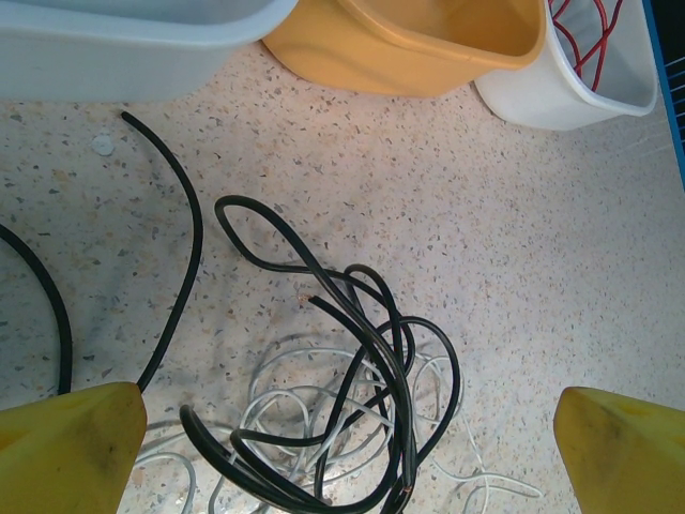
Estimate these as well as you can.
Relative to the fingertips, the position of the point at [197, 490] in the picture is lower.
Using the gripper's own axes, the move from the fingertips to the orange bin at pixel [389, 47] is 2 centimeters to the right, 7 centimeters up and 12 centimeters forward.
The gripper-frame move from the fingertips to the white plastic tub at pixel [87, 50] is 6 centimeters to the left, 7 centimeters up and 4 centimeters forward.
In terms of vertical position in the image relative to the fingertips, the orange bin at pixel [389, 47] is further up.
